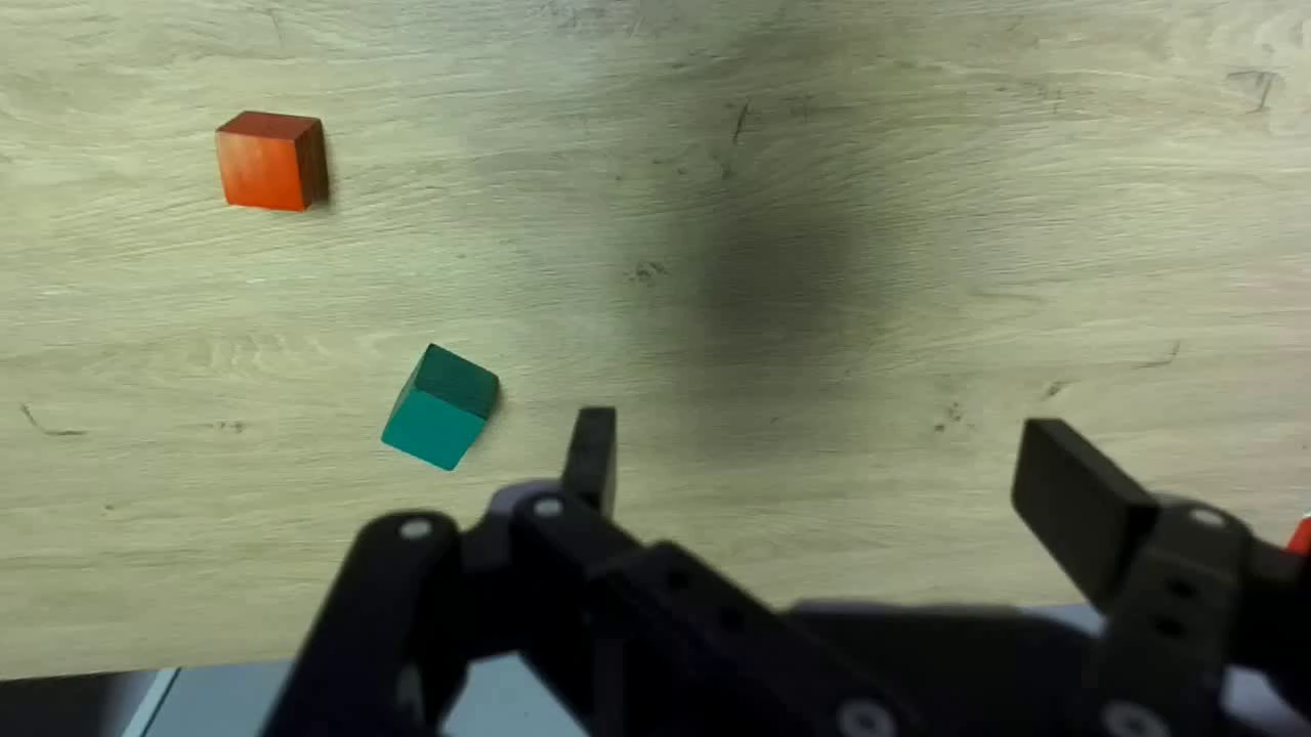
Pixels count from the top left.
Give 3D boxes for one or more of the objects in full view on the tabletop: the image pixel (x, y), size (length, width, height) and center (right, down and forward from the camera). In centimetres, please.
1. orange cube: [269, 161]; [4.6, 4.2, 3.0]; [-19.7, -11.0, 39.4] cm
2. teal cube: [446, 403]; [5.3, 5.1, 4.6]; [-13.5, 2.2, 47.7] cm

